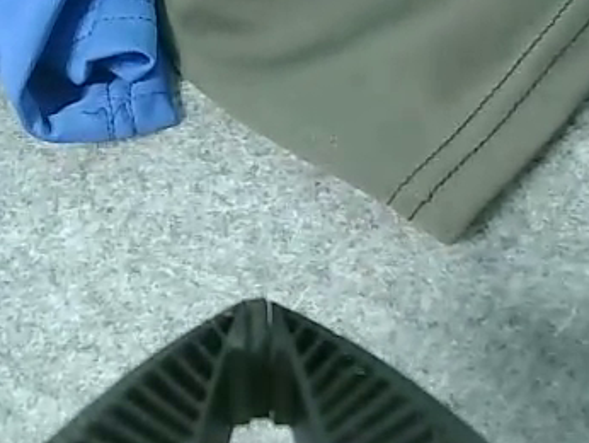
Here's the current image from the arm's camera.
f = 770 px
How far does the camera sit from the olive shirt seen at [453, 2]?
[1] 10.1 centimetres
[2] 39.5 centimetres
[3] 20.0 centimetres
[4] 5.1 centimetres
3
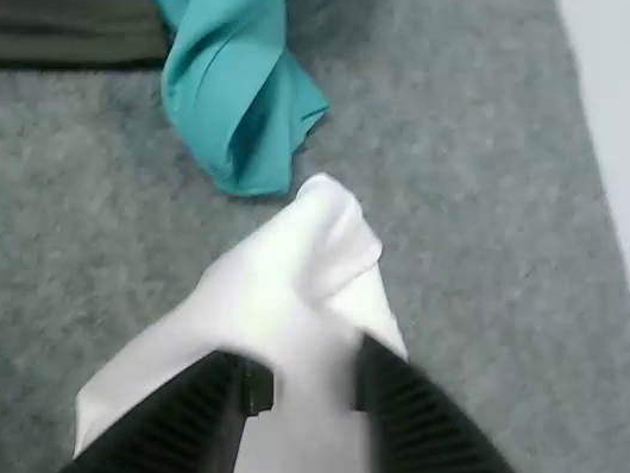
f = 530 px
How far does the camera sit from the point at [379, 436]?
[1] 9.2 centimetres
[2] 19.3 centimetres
1
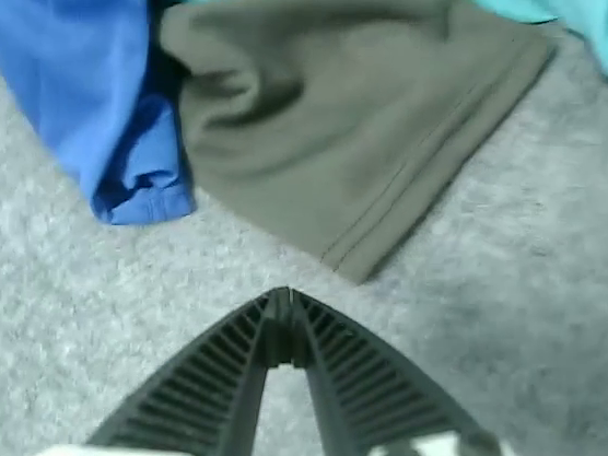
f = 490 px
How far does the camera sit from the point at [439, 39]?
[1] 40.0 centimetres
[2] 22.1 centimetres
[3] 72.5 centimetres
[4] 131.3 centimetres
2
